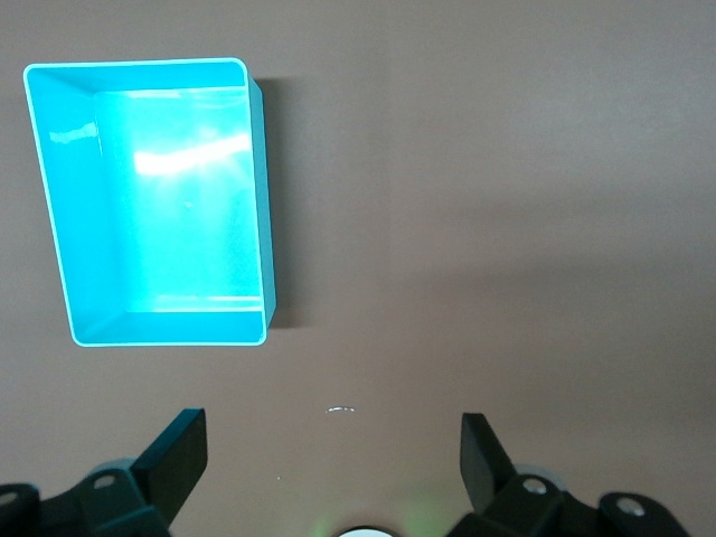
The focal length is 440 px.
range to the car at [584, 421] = not found
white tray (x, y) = not in frame
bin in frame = YES
